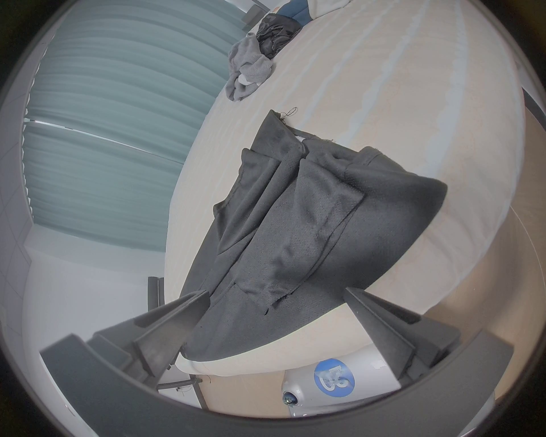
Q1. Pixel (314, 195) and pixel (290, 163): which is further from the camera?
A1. pixel (290, 163)

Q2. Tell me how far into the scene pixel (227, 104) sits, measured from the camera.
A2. 0.507 m

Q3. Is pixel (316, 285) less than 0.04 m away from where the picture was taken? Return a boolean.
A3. false

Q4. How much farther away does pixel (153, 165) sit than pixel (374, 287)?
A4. 1.262 m

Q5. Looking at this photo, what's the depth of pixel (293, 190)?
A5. 0.141 m

